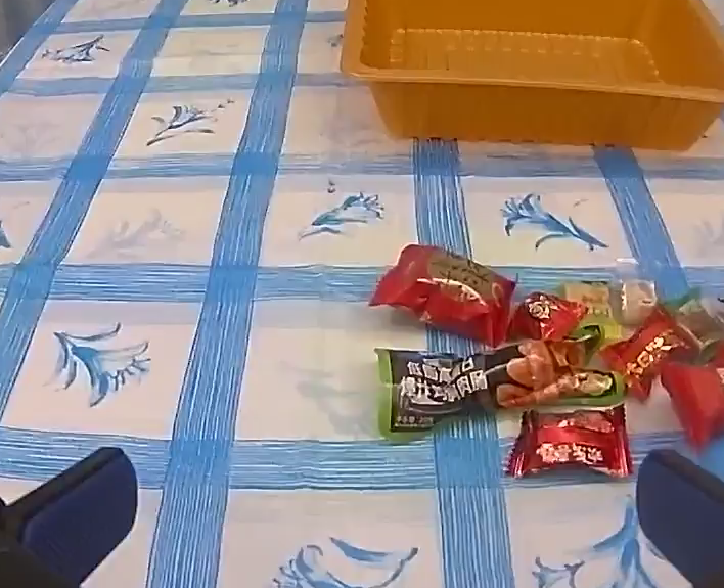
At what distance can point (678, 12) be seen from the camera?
0.535 meters

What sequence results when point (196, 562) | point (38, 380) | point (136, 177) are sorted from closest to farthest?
point (196, 562), point (38, 380), point (136, 177)

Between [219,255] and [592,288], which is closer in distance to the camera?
[592,288]

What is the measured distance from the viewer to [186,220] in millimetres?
442

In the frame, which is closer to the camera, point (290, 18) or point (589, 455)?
point (589, 455)

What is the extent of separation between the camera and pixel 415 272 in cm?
36.7

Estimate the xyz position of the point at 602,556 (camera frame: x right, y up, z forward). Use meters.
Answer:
(0.097, -0.107, 0.285)

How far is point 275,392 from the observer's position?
0.351 meters

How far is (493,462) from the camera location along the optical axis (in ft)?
1.051

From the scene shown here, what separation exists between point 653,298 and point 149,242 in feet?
0.917

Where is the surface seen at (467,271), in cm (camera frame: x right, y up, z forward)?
(5.1, 1.1, 36.6)

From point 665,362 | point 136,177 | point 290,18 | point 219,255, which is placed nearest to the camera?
point 665,362

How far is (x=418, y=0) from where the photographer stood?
589mm

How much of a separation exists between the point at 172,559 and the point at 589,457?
0.582 feet

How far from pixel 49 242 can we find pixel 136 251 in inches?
2.29

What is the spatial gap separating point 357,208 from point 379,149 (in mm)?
64

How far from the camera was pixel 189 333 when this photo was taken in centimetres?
37.7

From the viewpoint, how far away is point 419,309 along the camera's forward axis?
1.192 ft

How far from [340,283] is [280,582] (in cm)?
16.9

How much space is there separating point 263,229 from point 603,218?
20.1 centimetres

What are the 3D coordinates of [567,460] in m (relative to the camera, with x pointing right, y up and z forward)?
(0.085, -0.070, 0.306)

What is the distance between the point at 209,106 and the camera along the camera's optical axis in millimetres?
532

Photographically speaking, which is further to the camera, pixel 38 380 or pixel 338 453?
pixel 38 380
